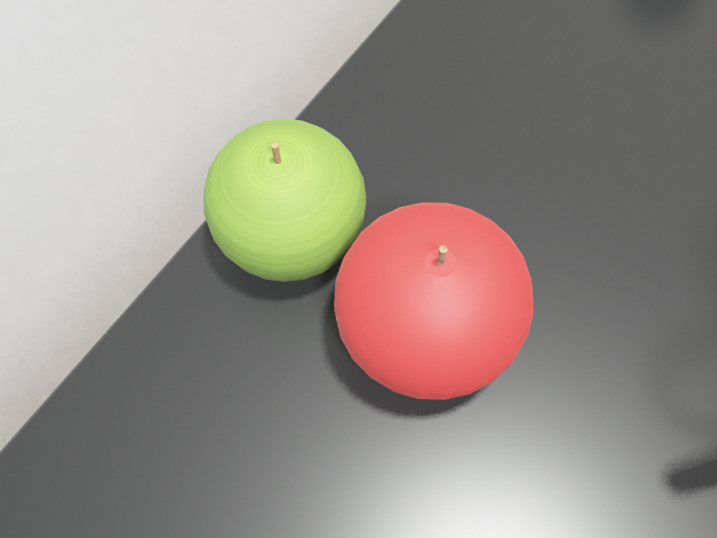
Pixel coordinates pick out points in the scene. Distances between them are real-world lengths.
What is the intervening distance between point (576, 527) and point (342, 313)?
0.113 m

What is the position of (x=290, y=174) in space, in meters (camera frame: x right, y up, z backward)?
(-0.023, 0.033, -0.272)

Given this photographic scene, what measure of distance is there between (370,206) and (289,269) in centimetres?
6.1

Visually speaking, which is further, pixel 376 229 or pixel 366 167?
pixel 366 167

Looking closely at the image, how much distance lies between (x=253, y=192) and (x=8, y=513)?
0.145 meters

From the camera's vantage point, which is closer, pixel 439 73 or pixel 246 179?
pixel 246 179

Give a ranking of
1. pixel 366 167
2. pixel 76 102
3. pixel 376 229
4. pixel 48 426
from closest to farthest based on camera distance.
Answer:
pixel 376 229 → pixel 48 426 → pixel 366 167 → pixel 76 102

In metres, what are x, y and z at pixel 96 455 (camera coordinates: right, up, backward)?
(-0.097, -0.069, -0.289)

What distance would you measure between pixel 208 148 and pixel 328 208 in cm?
79.3

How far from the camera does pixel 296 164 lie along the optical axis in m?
0.273

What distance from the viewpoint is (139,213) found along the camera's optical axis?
0.976 meters

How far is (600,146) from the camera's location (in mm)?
341

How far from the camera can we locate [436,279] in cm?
24.7

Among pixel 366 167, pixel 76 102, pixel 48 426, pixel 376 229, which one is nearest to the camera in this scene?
pixel 376 229

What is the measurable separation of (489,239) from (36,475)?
18.4cm

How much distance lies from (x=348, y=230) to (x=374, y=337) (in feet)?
0.161

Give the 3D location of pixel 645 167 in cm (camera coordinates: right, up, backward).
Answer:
(12.4, 4.4, -33.7)

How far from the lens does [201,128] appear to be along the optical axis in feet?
3.249

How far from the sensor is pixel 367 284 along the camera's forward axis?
10.00 inches

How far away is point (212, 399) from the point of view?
0.297 meters

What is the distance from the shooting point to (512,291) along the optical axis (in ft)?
0.831

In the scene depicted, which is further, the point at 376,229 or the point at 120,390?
the point at 120,390

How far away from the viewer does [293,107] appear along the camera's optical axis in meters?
1.184
